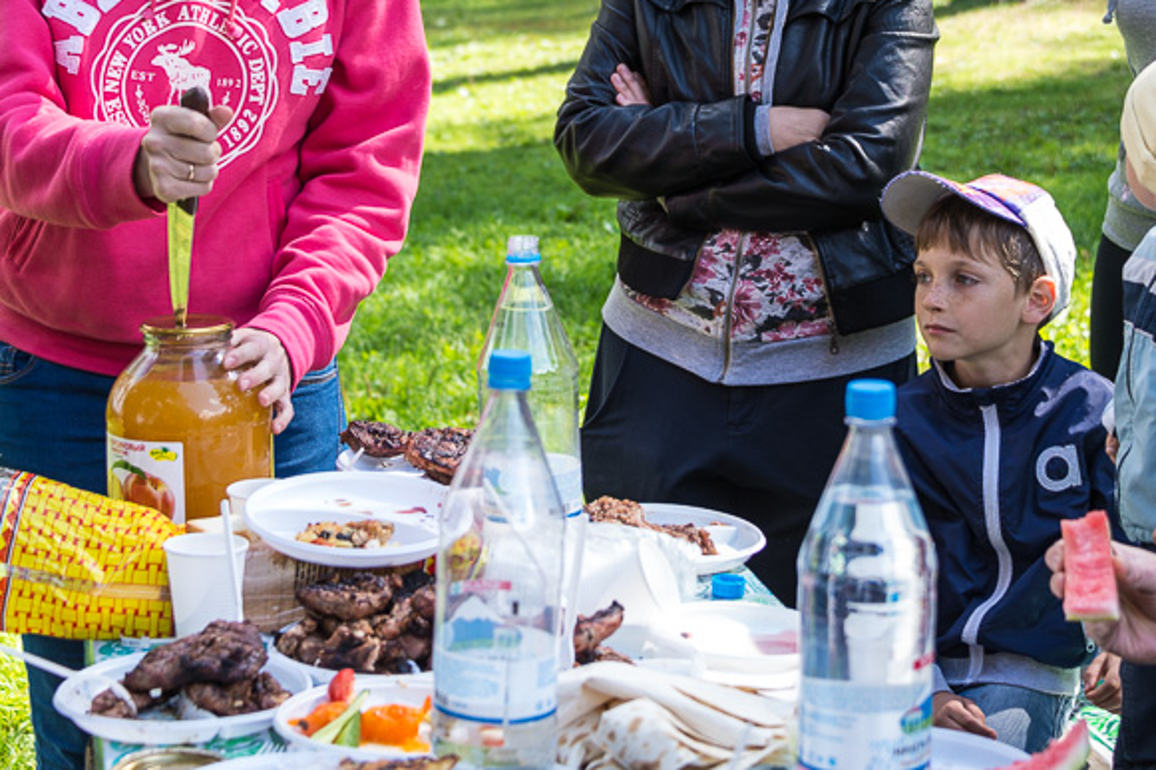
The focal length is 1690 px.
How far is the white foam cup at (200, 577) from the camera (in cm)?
236.9
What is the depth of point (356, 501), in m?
2.625
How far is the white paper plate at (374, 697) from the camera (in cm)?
216.8
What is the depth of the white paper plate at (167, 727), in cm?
213.5
